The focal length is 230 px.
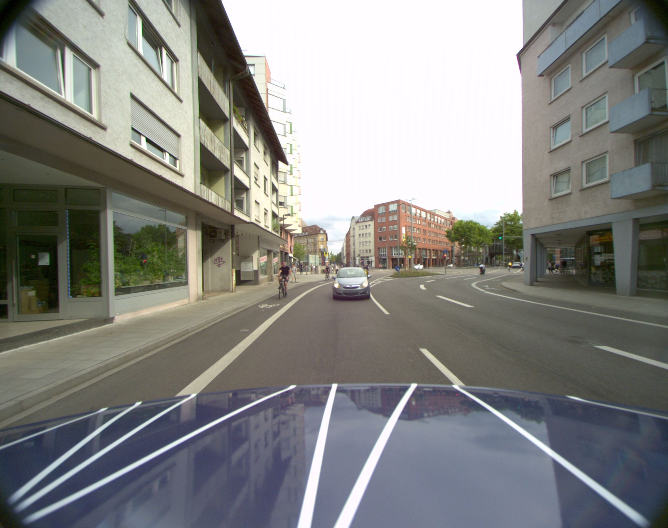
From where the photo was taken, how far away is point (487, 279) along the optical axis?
75.9 feet

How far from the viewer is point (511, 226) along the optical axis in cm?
7325

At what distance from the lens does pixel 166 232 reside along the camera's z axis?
9462 millimetres

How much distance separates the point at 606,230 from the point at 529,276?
4.39m

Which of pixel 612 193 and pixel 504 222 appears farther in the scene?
pixel 504 222

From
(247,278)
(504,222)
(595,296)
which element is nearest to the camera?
(595,296)

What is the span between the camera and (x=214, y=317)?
7.40m

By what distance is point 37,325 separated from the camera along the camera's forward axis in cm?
553

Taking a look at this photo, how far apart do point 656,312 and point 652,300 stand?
2651mm

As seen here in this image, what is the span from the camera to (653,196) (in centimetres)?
938

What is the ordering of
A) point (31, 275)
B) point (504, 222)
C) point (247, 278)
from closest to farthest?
1. point (31, 275)
2. point (247, 278)
3. point (504, 222)

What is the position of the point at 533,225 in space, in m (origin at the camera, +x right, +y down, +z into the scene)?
(12.69, -2.62, 14.99)

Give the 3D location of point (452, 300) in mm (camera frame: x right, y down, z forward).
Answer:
(4943, 1450, 9891)

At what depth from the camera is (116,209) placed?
6.08 m

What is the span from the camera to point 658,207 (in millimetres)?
9284

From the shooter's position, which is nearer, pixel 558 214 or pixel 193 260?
pixel 193 260

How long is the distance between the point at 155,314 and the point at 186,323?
1630 millimetres

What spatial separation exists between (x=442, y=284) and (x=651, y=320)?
1052cm

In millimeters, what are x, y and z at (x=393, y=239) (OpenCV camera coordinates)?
(18913, -8843, 76884)

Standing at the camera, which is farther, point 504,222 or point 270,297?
point 504,222

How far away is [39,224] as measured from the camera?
8669 mm

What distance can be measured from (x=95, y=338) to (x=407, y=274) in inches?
1049

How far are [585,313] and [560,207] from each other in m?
8.65
